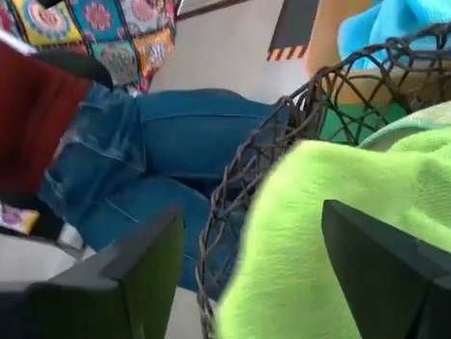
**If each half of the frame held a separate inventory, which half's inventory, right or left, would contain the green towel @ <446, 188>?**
right

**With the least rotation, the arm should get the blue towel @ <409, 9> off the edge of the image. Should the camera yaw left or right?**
left

